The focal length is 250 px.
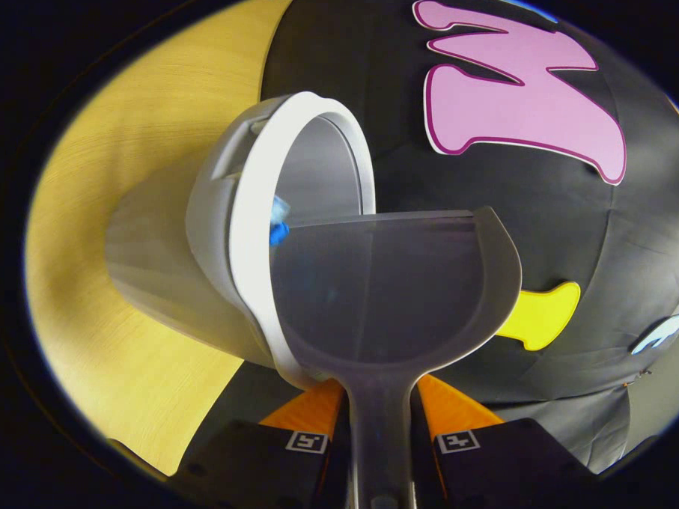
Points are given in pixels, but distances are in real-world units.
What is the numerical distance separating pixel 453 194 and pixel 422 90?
0.178 meters

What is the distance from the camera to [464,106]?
0.223 metres

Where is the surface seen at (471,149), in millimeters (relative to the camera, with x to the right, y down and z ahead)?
(168, -164, 255)

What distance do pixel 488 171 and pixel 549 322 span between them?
350mm

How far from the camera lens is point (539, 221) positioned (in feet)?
0.833

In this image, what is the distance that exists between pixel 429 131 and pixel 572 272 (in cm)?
34.8

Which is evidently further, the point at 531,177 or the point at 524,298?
the point at 524,298

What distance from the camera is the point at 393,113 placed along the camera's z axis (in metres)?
0.273

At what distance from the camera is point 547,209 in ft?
0.788

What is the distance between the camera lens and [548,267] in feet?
0.907

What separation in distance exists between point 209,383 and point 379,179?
0.493 meters

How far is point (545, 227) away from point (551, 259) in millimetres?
65

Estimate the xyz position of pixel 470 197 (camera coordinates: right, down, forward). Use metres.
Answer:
(0.179, -0.093, 0.289)

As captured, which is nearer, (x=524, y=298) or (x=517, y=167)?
(x=517, y=167)

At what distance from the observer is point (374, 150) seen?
31.2 cm

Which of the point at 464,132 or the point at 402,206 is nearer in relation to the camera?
the point at 464,132

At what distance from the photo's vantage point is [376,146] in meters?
0.308

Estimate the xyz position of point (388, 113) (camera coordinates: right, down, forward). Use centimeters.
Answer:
(5.9, -22.5, 27.5)

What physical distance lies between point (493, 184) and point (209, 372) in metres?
0.573

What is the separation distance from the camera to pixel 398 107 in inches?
10.42

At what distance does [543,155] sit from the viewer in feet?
0.676
